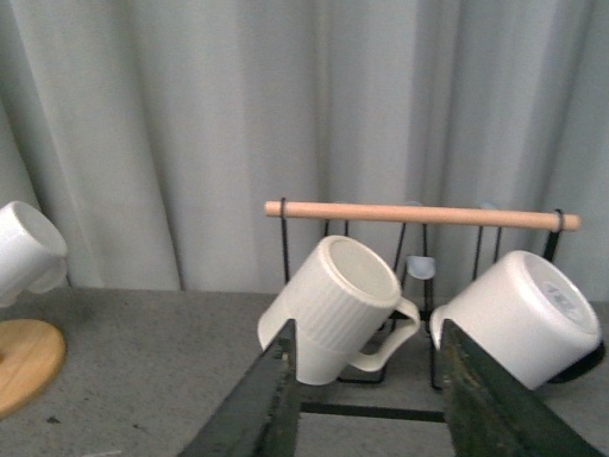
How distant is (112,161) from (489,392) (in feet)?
1.555

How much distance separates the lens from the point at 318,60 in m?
0.457

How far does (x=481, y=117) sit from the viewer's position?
46.9cm

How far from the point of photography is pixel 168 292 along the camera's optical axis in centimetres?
58.3

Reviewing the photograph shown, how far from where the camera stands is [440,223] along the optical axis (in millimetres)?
374

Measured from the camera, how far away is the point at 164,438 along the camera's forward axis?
1.345ft

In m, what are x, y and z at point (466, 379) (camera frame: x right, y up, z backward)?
(0.028, -0.026, -0.082)

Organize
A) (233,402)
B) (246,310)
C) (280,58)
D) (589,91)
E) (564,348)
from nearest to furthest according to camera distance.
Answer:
(233,402) → (564,348) → (280,58) → (589,91) → (246,310)

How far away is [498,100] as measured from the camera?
448 mm

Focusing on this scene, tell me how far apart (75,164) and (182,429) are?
0.278 m

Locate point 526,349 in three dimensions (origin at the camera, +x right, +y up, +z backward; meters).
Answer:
(0.152, -0.083, -0.318)

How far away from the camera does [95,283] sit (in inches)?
23.35

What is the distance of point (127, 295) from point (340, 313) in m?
0.341

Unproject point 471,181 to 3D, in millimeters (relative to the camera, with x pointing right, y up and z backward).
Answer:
(181, 51, -507)

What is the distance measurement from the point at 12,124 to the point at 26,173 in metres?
0.056

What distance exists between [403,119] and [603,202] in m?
0.241

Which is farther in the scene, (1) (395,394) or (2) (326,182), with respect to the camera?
(2) (326,182)

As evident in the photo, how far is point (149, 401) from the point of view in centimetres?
44.4

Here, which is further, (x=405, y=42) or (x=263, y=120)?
(x=263, y=120)

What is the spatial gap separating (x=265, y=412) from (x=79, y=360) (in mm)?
489

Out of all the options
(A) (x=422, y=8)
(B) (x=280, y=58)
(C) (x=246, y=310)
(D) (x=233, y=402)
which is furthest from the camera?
(C) (x=246, y=310)

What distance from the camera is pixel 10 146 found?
1.645 ft

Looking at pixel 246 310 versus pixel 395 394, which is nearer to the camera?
pixel 395 394
